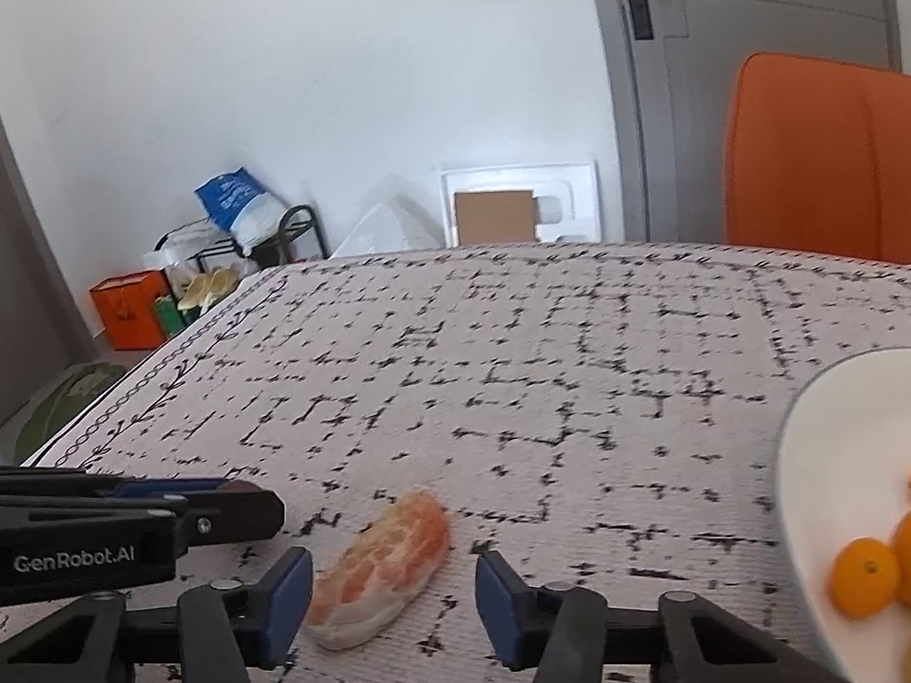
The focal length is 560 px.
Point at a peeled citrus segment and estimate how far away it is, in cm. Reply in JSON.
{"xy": [390, 562], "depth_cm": 18.1}
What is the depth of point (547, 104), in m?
1.345
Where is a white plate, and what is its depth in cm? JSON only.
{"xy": [858, 426], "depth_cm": 16.4}
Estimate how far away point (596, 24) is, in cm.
114.0
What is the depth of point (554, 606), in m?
0.094
